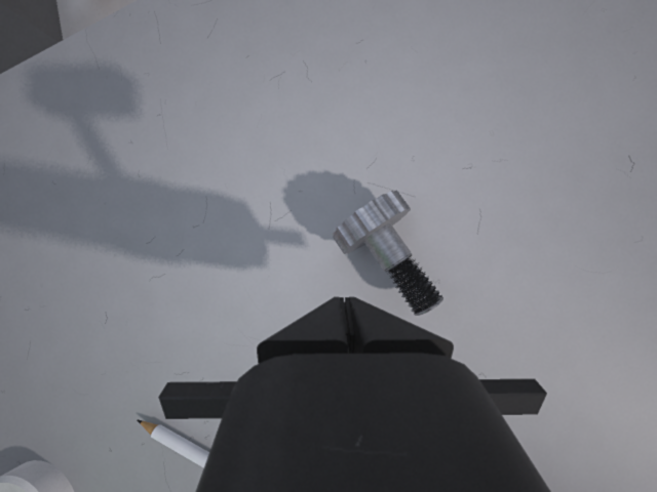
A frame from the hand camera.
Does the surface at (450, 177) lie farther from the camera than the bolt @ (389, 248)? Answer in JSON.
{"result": true}
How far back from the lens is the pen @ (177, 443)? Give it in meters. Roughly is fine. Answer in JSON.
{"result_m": 0.20}
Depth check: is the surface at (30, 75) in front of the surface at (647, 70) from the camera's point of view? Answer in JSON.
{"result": false}
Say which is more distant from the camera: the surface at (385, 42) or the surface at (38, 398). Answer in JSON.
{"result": "surface at (38, 398)"}
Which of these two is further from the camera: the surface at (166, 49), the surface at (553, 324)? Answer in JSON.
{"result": "surface at (166, 49)"}
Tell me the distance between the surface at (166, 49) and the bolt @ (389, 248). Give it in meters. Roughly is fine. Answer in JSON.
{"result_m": 0.26}
